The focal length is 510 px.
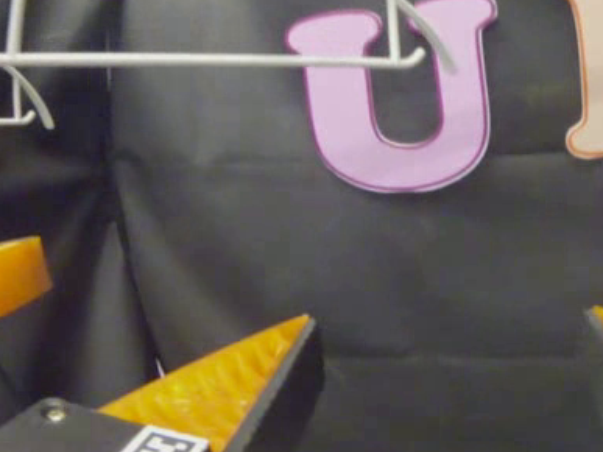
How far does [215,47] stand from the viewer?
0.718 m

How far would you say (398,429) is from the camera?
0.783 m

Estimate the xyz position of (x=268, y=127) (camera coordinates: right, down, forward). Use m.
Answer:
(-0.050, -0.161, 0.718)

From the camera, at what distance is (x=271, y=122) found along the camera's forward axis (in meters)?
0.715

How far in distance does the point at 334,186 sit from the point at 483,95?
0.253 m

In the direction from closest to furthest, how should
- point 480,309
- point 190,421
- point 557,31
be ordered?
point 190,421
point 557,31
point 480,309

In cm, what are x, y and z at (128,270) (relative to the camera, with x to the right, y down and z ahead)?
(-30.4, 9.9, 83.5)

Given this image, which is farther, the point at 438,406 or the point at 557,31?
the point at 438,406

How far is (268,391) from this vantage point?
121 millimetres

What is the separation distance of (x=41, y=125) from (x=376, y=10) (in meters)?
0.533

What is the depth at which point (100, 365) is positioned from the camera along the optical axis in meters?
0.784

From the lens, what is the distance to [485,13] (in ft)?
1.787

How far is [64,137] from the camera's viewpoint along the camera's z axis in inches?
27.46

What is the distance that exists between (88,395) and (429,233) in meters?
0.677

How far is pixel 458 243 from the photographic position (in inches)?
25.96

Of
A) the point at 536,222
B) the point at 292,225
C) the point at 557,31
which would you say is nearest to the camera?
the point at 557,31

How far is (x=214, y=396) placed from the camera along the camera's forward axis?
0.119m

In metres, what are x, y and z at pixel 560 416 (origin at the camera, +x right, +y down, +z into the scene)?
(0.375, 0.374, 0.675)

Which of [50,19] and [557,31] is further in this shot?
[50,19]

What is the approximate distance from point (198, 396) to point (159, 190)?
0.704m

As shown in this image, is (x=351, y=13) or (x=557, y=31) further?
(x=351, y=13)

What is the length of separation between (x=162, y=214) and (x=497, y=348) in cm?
56.1

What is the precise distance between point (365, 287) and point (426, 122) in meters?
0.285
